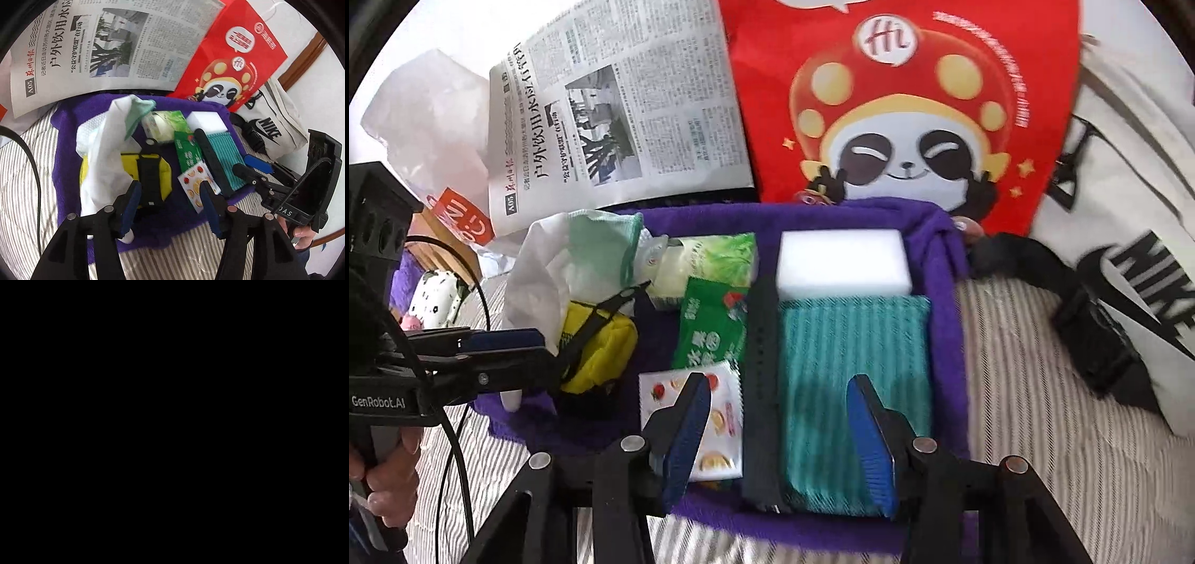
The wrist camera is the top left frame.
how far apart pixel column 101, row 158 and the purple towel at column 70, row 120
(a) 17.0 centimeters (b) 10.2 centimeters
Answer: (b)
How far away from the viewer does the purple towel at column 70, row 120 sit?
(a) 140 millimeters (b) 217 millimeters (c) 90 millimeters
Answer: (a)
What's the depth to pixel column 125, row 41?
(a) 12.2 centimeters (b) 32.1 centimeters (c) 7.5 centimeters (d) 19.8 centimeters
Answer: (a)
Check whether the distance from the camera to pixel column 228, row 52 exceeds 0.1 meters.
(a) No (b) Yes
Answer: (b)
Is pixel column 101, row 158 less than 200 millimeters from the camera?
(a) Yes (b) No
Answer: (a)
